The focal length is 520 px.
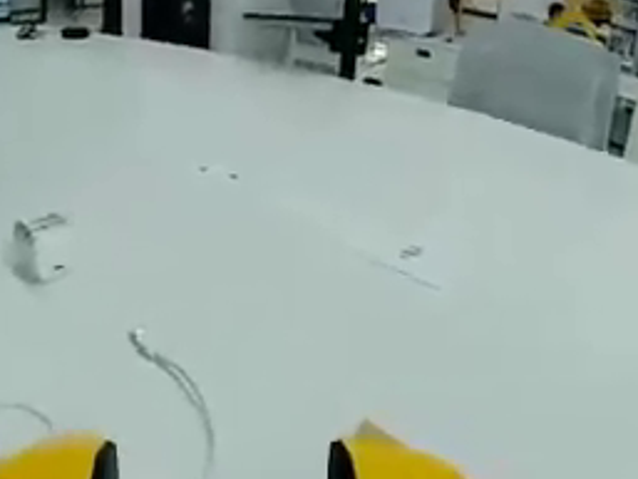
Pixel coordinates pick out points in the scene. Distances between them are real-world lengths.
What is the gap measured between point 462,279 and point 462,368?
0.11m

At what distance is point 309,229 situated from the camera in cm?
44.3

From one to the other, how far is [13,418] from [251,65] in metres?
1.01

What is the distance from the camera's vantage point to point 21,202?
411 millimetres

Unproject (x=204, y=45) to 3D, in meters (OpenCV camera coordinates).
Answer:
(-0.640, -1.118, 2.828)

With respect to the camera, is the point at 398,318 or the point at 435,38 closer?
the point at 398,318

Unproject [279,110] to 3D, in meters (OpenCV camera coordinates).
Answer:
(-0.059, -0.197, 0.785)

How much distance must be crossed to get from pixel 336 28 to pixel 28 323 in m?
0.96

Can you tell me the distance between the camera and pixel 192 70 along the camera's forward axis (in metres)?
1.00

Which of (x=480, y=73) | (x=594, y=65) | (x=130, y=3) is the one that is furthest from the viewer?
(x=130, y=3)

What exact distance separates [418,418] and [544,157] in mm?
595

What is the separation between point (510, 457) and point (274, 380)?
13.4cm

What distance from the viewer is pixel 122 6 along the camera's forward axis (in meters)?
3.17

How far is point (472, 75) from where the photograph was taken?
54.81 inches

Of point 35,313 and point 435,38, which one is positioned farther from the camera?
point 435,38

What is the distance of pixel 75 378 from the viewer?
9.81 inches

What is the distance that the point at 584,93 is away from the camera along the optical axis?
1239 millimetres

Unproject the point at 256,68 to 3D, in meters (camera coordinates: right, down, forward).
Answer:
(-0.128, -0.369, 1.085)

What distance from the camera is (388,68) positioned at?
91.73 inches

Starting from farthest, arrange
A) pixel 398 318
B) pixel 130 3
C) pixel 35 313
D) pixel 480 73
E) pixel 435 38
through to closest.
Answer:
pixel 130 3 > pixel 435 38 > pixel 480 73 > pixel 398 318 > pixel 35 313

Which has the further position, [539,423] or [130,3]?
[130,3]

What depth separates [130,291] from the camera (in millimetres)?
327

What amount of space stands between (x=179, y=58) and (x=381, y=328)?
995 mm
